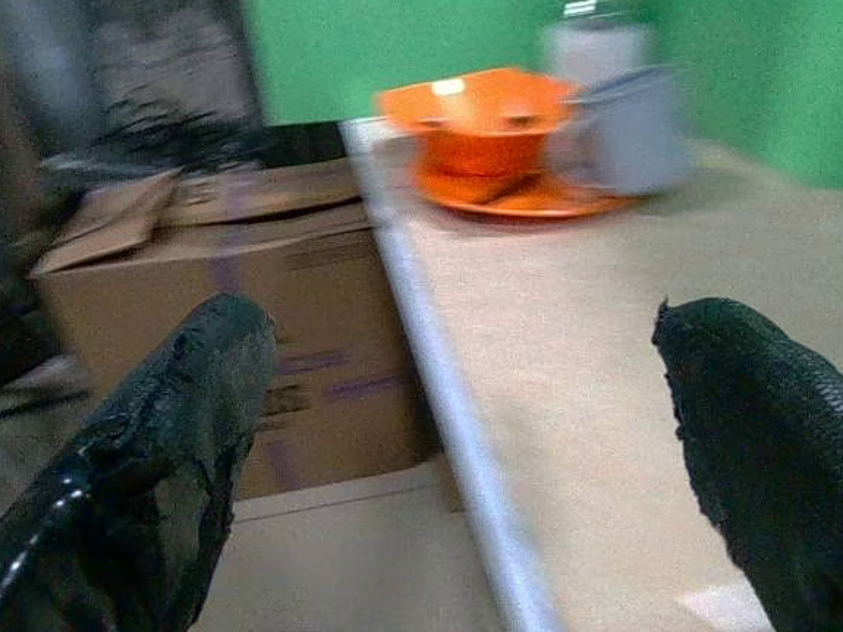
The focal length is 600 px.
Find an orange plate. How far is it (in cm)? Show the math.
Pixel: (538, 195)
Endpoints: (415, 182), (636, 203)
Apparent size = √((636 − 415)² + (203 − 182)²) = 222 px
Actual size ≈ 16.5 cm
Distance = focal length × actual size / apparent size = 600 × 16.5 / 222 = 44.6 cm
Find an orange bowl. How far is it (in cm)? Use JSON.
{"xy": [464, 107], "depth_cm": 58.4}
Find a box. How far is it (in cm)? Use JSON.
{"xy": [122, 279], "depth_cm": 82.2}
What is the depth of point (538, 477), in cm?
22.4
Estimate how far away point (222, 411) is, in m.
0.08
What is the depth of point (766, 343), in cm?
7.8
